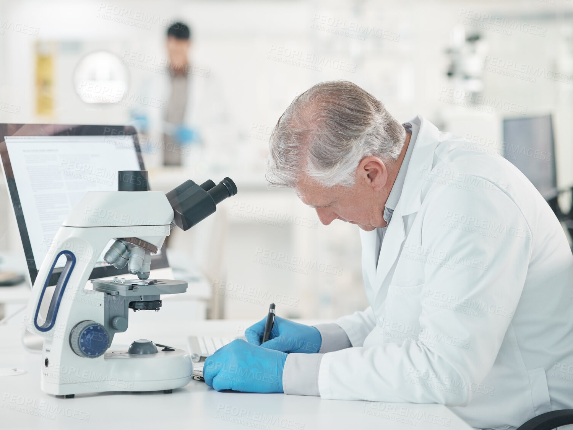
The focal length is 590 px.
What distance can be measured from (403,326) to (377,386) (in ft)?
0.71

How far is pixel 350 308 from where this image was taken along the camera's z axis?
3.92 meters

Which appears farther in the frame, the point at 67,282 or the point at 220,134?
the point at 220,134

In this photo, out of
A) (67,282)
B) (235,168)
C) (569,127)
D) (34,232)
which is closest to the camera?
(67,282)

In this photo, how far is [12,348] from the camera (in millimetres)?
1230

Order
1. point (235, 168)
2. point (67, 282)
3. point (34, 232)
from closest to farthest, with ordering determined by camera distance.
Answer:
point (67, 282), point (34, 232), point (235, 168)

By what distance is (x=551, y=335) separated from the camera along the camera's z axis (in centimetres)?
108

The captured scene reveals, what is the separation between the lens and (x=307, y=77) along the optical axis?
5.95 meters

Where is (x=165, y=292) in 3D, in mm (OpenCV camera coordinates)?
(-188, 119, 910)

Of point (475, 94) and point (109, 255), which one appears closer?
point (109, 255)

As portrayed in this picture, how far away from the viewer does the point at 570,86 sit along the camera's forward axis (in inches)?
152

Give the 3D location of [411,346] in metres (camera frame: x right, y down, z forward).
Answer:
(0.20, 0.21, 0.94)

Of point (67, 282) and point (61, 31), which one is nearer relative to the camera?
point (67, 282)

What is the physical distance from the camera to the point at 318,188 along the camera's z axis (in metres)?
1.11

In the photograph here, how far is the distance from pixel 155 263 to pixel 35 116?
16.6ft

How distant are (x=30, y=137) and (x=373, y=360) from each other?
2.75 ft

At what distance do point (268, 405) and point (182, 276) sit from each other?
1.26m

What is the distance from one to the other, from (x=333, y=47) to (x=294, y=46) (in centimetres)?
234

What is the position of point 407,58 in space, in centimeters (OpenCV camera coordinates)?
(81, -105, 393)

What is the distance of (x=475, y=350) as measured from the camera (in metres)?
0.91

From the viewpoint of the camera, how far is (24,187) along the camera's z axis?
1.20 m

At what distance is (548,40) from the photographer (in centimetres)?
396

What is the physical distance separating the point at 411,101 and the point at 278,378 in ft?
10.5
